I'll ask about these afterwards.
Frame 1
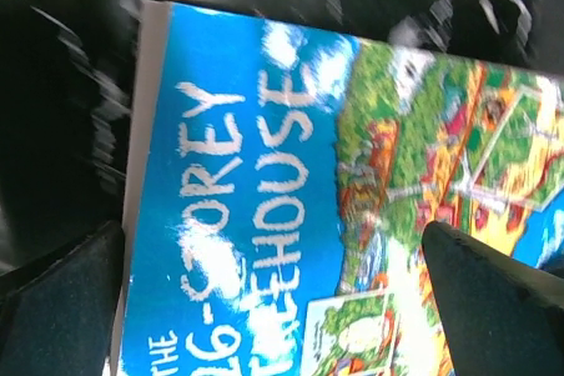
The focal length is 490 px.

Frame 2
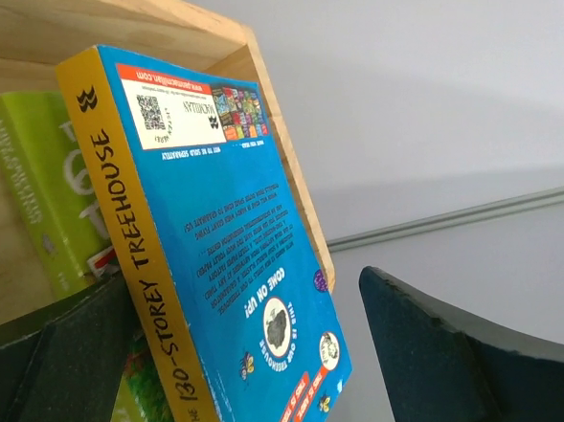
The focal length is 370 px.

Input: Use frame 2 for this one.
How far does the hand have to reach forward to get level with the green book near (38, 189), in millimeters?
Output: 12 mm
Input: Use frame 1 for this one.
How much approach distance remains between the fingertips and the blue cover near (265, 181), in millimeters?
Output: 7 mm
